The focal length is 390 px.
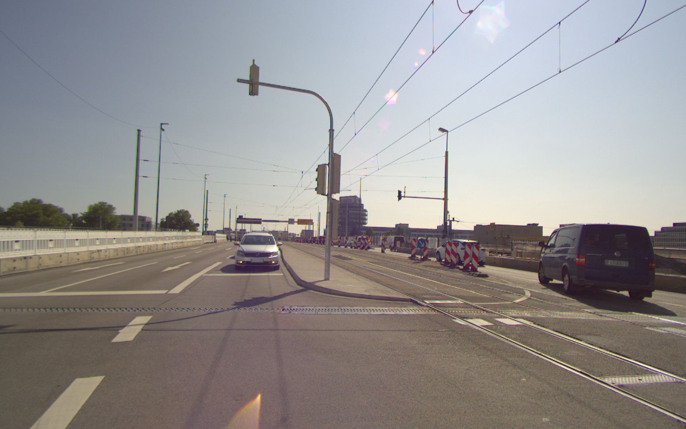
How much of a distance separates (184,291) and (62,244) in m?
11.4

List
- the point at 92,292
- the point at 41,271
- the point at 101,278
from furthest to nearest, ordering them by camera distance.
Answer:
the point at 41,271 → the point at 101,278 → the point at 92,292

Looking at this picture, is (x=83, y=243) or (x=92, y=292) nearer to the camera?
(x=92, y=292)

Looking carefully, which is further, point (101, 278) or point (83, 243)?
point (83, 243)

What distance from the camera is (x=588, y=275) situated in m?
9.83

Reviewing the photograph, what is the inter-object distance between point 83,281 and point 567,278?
13456 millimetres

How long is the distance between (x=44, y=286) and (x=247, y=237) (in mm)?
8116

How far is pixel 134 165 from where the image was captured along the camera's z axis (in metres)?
33.0

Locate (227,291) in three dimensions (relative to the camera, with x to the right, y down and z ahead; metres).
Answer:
(-2.77, 1.78, 9.19)

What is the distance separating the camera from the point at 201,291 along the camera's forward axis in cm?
919

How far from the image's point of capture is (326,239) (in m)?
11.5

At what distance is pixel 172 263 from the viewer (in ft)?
55.5

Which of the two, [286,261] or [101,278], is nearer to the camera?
[101,278]

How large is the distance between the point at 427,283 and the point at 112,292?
8.07 metres

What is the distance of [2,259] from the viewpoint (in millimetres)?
12723

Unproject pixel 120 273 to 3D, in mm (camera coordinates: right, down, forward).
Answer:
(-7408, 1892, 12721)

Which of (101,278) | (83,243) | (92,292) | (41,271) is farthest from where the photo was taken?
(83,243)

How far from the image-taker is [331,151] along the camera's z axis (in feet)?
38.2

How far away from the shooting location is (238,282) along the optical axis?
35.4ft

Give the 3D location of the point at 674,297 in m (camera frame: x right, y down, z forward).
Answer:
(9.14, 2.20, 10.64)

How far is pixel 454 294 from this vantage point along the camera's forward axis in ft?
28.8

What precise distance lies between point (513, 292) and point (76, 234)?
1884 centimetres

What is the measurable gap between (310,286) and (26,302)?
240 inches
